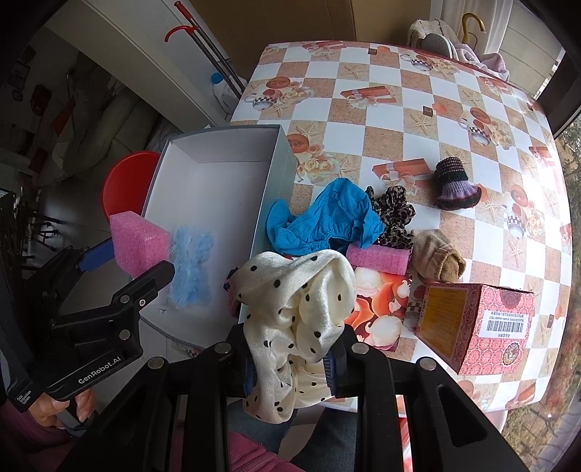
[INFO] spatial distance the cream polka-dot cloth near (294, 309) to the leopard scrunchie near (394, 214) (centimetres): 23.8
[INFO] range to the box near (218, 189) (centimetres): 36.9
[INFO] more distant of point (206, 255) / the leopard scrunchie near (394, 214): point (206, 255)
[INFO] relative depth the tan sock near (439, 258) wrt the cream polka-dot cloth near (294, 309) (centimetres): 13.0
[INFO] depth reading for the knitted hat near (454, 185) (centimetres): 23.8
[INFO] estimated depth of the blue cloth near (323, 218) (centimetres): 25.1
